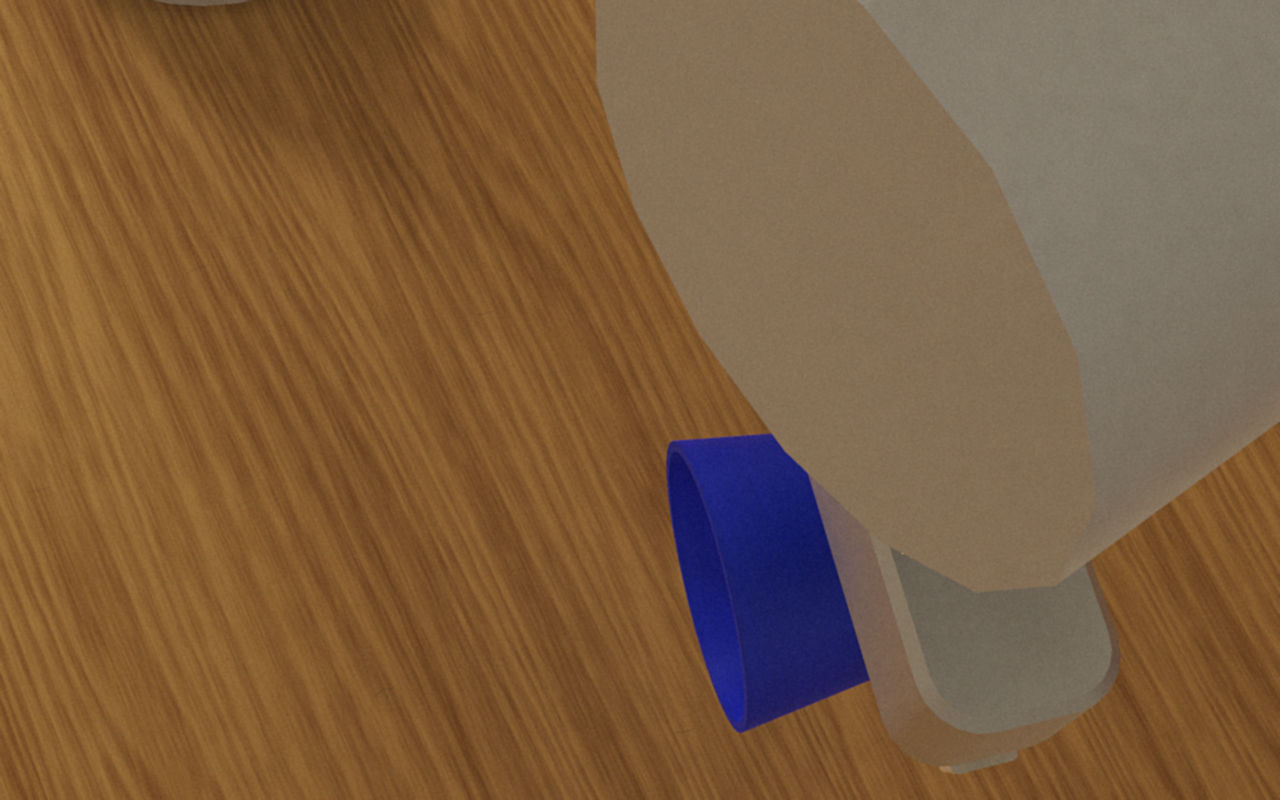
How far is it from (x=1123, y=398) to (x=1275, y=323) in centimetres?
2.6

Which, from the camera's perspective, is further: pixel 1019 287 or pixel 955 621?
pixel 955 621

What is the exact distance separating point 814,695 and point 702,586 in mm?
66

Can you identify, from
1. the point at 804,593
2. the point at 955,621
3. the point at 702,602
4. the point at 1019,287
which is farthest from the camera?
the point at 702,602

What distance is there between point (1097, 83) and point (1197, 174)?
17 millimetres

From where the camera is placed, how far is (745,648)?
47.0 centimetres

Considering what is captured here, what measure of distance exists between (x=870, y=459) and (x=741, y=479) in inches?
8.06

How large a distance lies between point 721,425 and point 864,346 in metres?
0.386

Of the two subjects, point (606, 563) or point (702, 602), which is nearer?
point (702, 602)

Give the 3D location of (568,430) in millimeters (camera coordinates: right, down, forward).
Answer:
(-25, 11, 635)

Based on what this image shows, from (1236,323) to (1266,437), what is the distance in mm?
475

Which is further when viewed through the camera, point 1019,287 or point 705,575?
point 705,575

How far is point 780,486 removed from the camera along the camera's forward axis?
1.582 ft

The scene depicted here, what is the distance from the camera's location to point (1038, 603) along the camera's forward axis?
1.277 ft

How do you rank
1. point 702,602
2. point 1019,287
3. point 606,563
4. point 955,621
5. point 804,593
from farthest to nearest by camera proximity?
1. point 606,563
2. point 702,602
3. point 804,593
4. point 955,621
5. point 1019,287

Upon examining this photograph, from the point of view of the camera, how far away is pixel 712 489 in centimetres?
47.9

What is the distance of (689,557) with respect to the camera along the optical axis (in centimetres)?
54.6

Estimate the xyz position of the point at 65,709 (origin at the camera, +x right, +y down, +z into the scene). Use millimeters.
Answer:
(-182, 98, 580)

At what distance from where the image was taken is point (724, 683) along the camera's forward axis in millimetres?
530

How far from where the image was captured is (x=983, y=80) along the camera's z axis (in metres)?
0.210

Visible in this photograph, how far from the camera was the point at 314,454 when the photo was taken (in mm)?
619

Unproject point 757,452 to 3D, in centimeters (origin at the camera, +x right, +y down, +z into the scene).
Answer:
(3.2, 1.4, 49.3)

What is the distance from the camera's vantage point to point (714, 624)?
21.39 inches
